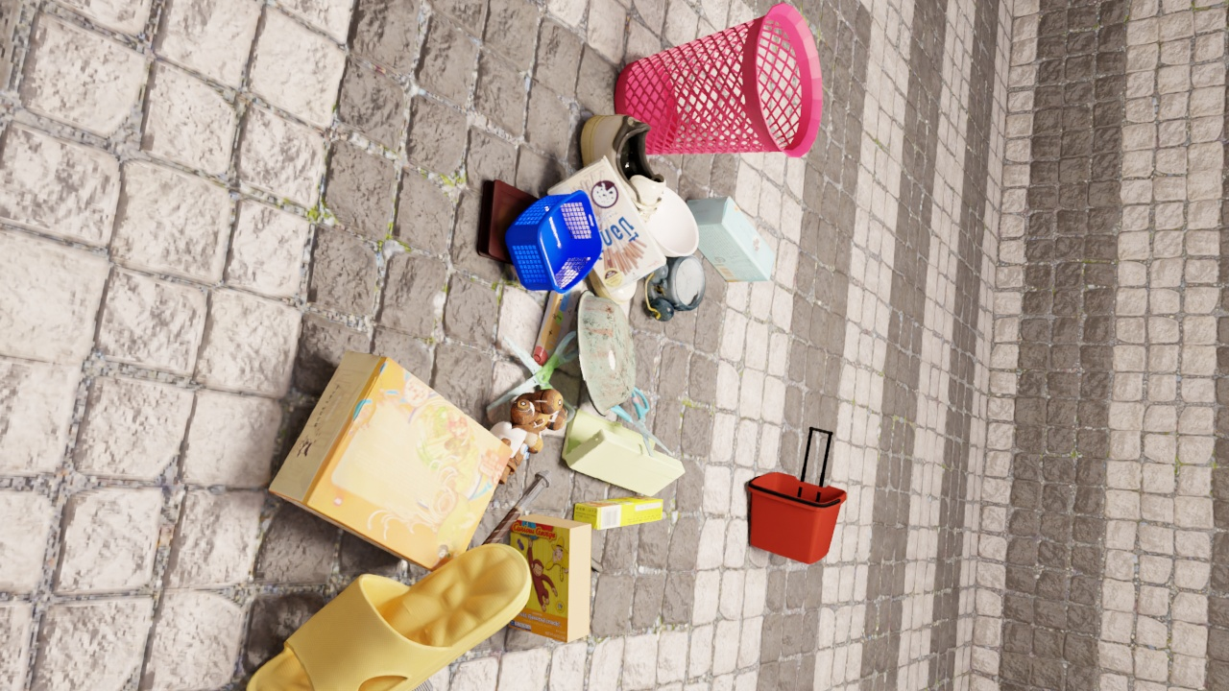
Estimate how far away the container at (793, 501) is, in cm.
147.5
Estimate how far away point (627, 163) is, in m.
1.068
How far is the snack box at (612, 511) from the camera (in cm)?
116.0
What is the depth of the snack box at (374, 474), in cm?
83.4
